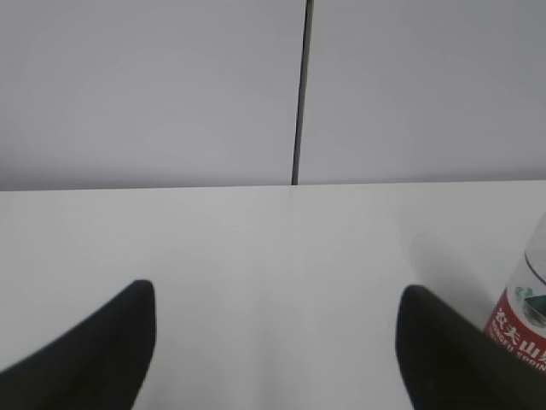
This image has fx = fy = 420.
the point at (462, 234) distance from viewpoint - 484 mm
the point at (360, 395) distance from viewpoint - 320 mm
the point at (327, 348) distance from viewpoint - 352 mm
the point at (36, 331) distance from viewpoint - 356 mm
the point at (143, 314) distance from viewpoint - 108 mm
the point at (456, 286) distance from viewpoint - 416 mm
